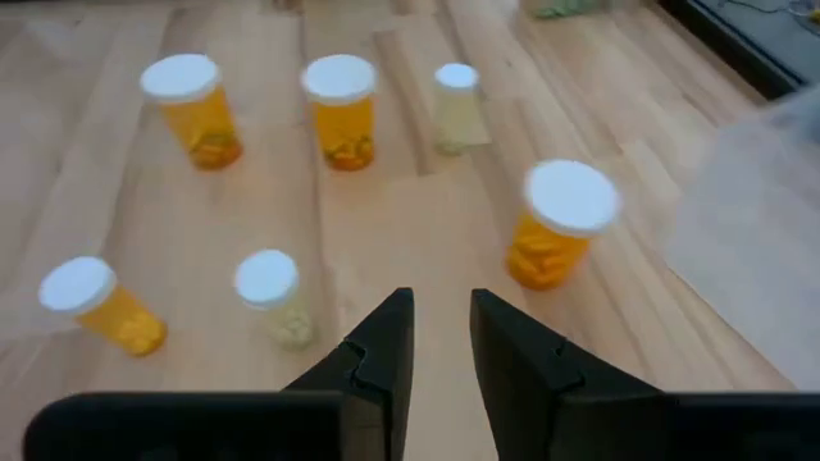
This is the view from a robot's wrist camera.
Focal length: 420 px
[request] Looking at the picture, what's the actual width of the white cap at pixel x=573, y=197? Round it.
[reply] Approximately 2 inches.
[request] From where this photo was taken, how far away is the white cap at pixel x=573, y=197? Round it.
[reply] Approximately 8 inches.
